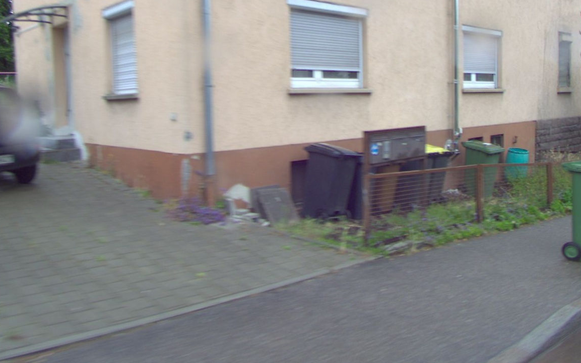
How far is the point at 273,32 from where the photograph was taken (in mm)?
6870

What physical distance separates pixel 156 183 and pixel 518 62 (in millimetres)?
9466

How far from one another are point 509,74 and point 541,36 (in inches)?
82.2

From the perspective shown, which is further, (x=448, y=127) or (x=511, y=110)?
(x=511, y=110)

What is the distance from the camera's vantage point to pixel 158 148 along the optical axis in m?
6.76

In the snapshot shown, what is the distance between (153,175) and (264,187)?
1.54m

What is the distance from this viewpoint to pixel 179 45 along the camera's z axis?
6.05 m

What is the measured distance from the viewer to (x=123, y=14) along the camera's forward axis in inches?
292

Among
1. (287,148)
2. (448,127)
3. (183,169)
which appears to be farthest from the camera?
(448,127)

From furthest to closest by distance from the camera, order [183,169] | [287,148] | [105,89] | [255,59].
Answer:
[105,89]
[287,148]
[255,59]
[183,169]

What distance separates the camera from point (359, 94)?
8.25 meters

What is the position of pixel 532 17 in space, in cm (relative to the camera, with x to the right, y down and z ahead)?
(609, -396, 1245)

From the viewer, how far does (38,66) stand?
34.3 ft

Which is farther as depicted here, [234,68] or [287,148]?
[287,148]

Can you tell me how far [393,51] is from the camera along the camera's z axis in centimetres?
879

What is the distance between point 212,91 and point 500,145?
635 centimetres

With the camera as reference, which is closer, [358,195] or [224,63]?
[224,63]

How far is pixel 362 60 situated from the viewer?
8319 millimetres

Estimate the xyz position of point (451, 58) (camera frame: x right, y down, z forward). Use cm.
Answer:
(326, -240, 1006)

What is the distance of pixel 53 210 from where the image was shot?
19.8ft

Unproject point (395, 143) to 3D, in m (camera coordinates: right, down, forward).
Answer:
(1.24, -0.43, 5.96)

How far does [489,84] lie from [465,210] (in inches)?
197

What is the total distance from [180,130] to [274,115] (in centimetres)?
143
